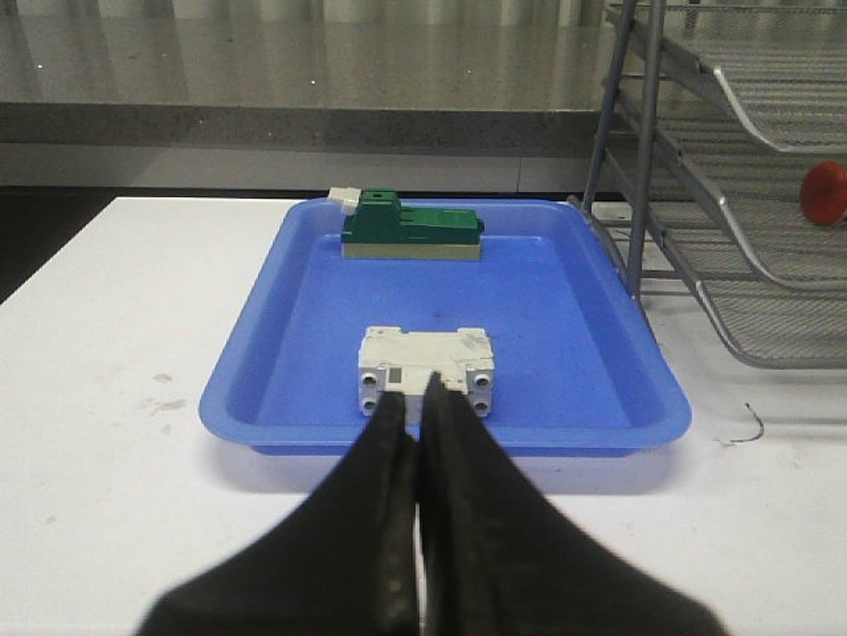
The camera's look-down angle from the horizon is 32 deg.
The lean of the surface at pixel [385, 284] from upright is 89 deg.
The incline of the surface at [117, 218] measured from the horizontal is 0 deg.
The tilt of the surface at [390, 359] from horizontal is 1 deg.
